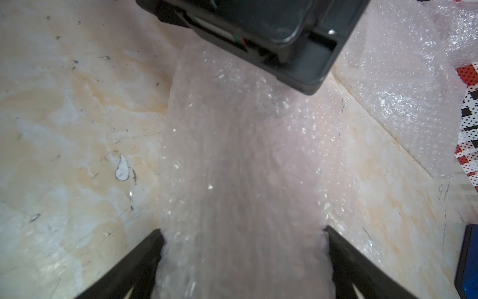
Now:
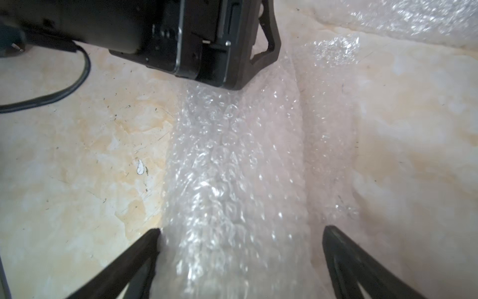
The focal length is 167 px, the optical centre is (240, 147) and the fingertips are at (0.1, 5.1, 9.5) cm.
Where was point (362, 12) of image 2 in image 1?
[363, 85]
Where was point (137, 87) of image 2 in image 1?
[125, 32]
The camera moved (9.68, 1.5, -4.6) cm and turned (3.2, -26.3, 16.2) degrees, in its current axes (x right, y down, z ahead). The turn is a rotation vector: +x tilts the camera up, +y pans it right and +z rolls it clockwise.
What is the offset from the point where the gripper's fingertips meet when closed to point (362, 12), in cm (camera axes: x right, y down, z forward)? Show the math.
Match in image 1: (363, 85)
Lens distortion: small
Without the rotation = (363, 85) rotated by (-3.2, 26.3, -16.2) degrees = (503, -7)
Parallax in x = 503 - 362 = 141 px
Pixels from centre = 503 - 240 = 263 px
Depth = (focal length × move right - pixels from centre × move ahead) / parallax = (167 × 9.68 - 263 × (-4.6)) / 141 = (1616.56 - (-1209.8)) / 141 = 2826.36 / 141 = 20.0 cm
Right of the camera ≈ 14.6 cm
Down from the camera ≈ -15.0 cm
From the fingertips = (right, down, depth) - fingertips = (14.6, -15.0, 20.0) - (0.1, 5.1, 9.5) = (14.5, -20.1, 10.5) cm
Would the fingertips close on that exact spot? no
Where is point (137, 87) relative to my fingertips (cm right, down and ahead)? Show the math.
Match in image 1: (125, 32)
Lens distortion: small
Without the rotation = (125, 32) rotated by (-3.2, 26.3, -16.2) degrees = (198, 84)
Parallax in x = 198 - 137 = 61 px
Pixels from centre = 198 - 240 = -42 px
Depth = (focal length × move right - pixels from centre × move ahead) / parallax = (167 × 9.68 - (-42) × (-4.6)) / 61 = (1616.56 - 193.2) / 61 = 1423.36 / 61 = 23.3 cm
Right of the camera ≈ -14.4 cm
Down from the camera ≈ -7.8 cm
From the fingertips = (right, down, depth) - fingertips = (-14.4, -7.8, 23.3) - (0.1, 5.1, 9.5) = (-14.5, -12.9, 13.8) cm
Would the fingertips close on that exact spot? no
